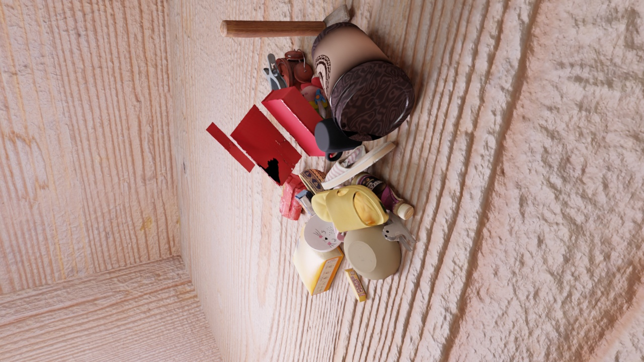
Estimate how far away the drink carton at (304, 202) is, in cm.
134.8
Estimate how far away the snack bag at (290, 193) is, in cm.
147.1
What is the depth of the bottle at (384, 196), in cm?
104.8
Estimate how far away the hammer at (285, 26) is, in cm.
107.2
